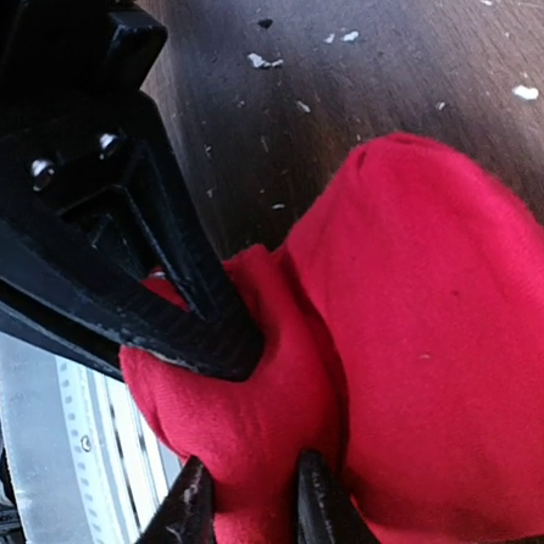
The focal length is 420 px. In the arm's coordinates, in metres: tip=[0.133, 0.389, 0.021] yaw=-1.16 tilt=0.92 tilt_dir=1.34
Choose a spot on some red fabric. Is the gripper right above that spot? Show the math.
Red fabric: pixel (431, 360)
Spot straight below the gripper: (298, 453)
Gap right in the picture ~ 0.041 m
Gap up in the picture ~ 0.031 m
Picture right, in the arm's axes = (cos(yaw), sin(yaw)) = (cos(-1.16), sin(-1.16)) = (0.399, -0.917)
Picture up, in the arm's axes = (-sin(yaw), cos(yaw)) = (0.917, 0.399)
Move = gap right * picture right + gap up * picture up = 0.041 * (0.399, -0.917) + 0.031 * (0.917, 0.399) = (0.045, -0.025) m
Goal = tip + move = (0.133, 0.389) + (0.045, -0.025) = (0.178, 0.364) m
Distance to move = sqrt(0.045**2 + (-0.025)**2) = 0.051 m
Lined up (within 0.02 m)? 0.051 >= 0.02, so no
